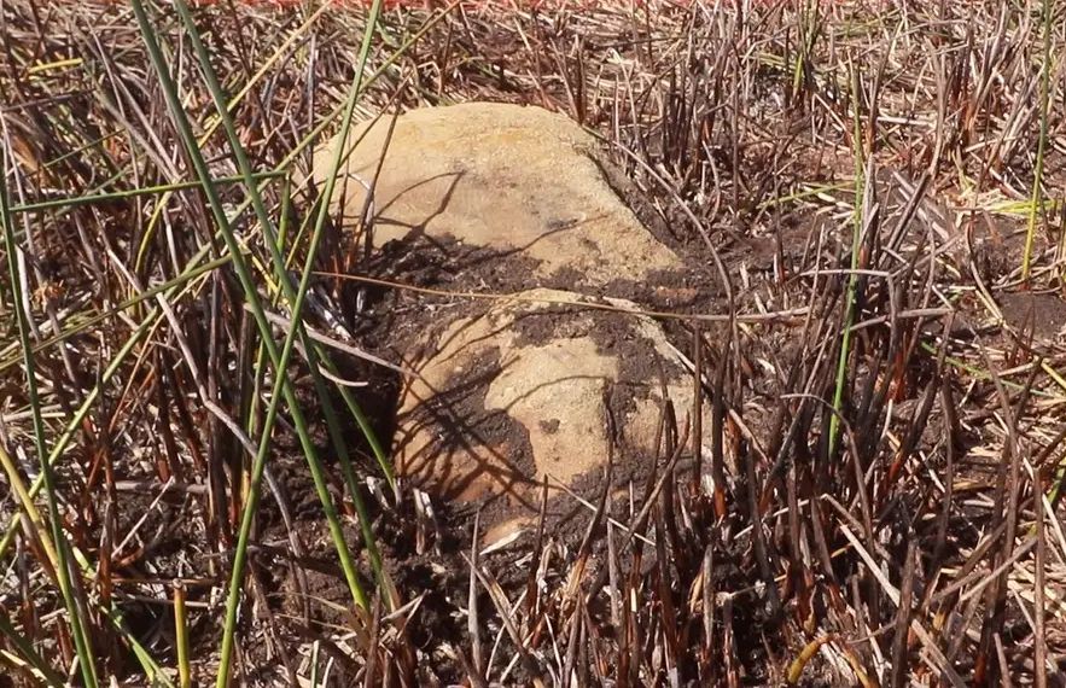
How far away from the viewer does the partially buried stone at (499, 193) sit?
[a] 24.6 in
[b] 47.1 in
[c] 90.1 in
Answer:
b
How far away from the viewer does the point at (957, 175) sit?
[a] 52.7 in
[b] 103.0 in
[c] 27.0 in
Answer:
a
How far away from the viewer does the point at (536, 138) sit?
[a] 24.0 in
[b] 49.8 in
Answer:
b
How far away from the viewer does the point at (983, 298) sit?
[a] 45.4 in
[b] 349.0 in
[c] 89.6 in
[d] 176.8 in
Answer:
a
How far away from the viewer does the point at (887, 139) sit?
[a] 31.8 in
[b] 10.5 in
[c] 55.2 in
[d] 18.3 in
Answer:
c
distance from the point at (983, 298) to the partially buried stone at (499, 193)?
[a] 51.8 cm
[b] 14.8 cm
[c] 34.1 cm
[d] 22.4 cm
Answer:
c
